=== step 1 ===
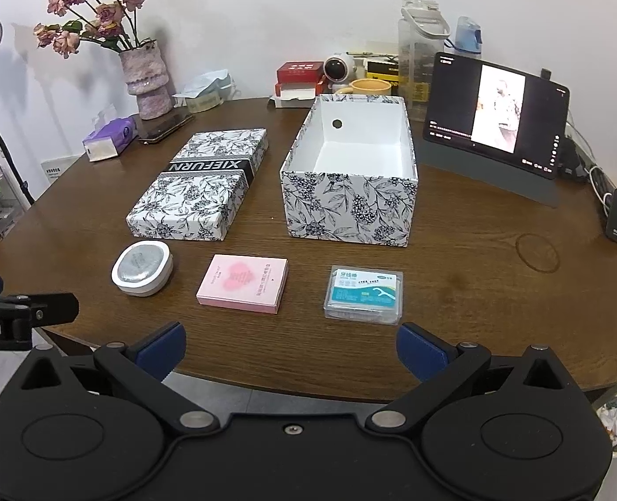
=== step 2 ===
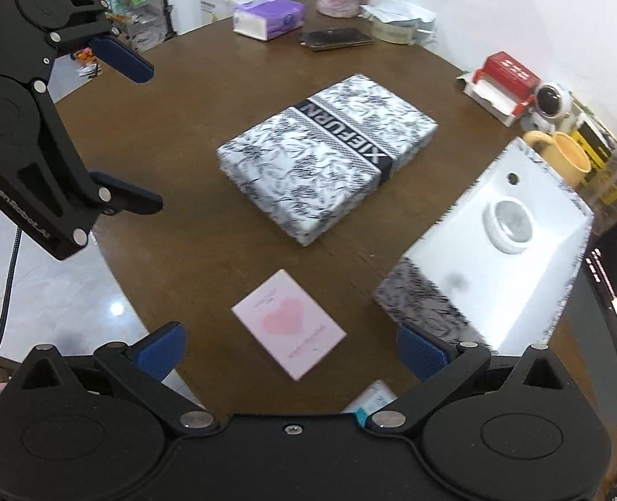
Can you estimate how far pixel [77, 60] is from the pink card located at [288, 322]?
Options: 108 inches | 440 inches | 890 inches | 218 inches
108 inches
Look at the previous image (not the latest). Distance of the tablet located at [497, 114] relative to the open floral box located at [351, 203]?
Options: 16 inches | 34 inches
16 inches
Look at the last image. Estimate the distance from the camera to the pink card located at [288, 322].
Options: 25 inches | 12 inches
12 inches
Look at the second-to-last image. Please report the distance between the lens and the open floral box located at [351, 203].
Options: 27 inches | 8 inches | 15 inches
15 inches
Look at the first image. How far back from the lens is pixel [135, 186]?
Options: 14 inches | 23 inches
23 inches
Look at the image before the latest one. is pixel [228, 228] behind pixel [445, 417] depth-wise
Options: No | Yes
Yes
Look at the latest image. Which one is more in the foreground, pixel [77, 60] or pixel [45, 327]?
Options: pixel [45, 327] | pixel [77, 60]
pixel [45, 327]
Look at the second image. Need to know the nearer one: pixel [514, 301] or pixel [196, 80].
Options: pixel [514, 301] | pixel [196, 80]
pixel [514, 301]
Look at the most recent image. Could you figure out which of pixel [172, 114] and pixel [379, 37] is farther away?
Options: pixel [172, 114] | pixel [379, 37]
pixel [379, 37]
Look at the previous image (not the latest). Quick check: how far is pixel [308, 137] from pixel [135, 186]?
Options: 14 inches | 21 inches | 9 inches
14 inches
